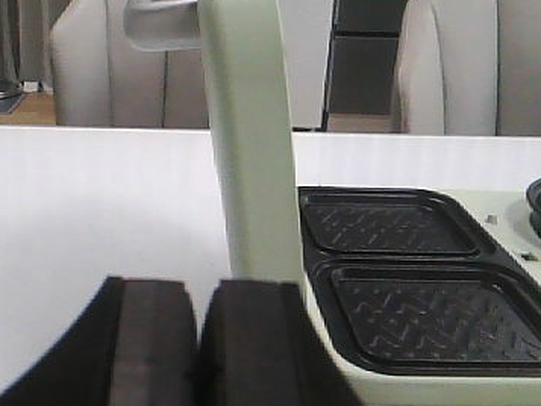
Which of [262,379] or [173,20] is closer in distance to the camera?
[262,379]

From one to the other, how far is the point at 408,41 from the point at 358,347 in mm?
1037

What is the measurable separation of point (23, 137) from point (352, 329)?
0.585 m

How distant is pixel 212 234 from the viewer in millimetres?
644

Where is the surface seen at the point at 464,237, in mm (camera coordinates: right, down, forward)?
(133, 23, 531)

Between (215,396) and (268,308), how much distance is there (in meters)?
0.022

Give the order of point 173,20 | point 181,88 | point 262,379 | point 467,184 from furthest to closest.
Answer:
1. point 181,88
2. point 467,184
3. point 173,20
4. point 262,379

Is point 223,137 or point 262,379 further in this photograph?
point 223,137

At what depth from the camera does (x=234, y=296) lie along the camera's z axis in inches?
4.26

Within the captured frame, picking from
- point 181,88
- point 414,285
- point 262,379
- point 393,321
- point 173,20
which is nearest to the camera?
point 262,379

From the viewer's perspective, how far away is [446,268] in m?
0.483

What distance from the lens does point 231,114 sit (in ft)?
1.030

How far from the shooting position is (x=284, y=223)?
1.080 feet

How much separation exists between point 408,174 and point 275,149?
1.746 ft

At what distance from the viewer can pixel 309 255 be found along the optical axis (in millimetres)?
488

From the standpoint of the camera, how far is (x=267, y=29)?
0.302 meters

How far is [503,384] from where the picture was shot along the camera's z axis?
1.234ft

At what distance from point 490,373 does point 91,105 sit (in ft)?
4.218

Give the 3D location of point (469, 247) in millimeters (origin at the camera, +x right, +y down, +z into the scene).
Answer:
(132, 29, 518)

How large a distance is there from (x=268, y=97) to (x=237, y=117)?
0.016 m

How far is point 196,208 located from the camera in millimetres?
696

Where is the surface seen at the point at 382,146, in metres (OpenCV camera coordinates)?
(0.136, -0.070, 0.921)

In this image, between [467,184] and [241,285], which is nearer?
[241,285]
